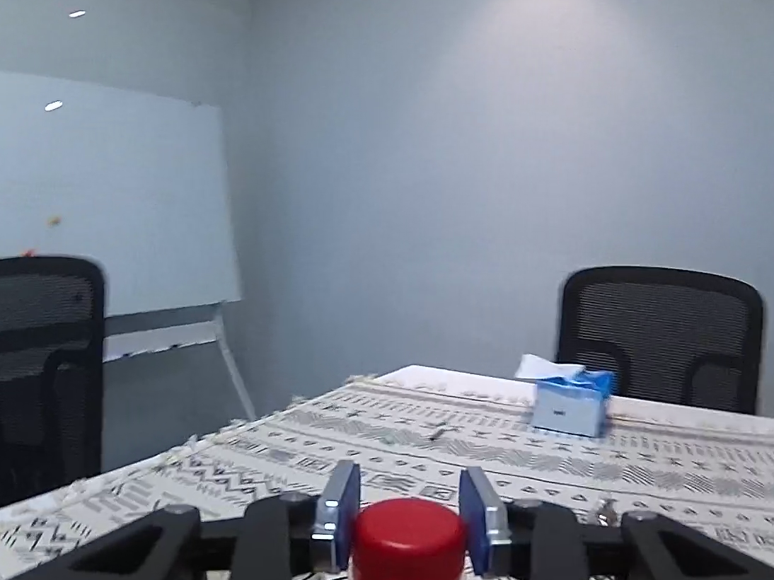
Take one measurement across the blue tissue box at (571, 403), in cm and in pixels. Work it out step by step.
Physical size ≈ 8.7 cm
Edge pixels: (568, 433), (575, 375)
Size in the image = √((575 - 568)² + (433 - 375)²) = 58 px
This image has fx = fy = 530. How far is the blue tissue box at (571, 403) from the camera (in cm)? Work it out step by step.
Distance from the camera = focal length × physical size / size in the image = 530 × 8.7 / 58 = 79.5 cm
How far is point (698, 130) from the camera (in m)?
1.441
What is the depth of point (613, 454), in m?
0.671
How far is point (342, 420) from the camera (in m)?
0.797
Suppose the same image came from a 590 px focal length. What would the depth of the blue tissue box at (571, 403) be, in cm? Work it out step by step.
Distance from the camera = focal length × physical size / size in the image = 590 × 8.7 / 58 = 88.5 cm
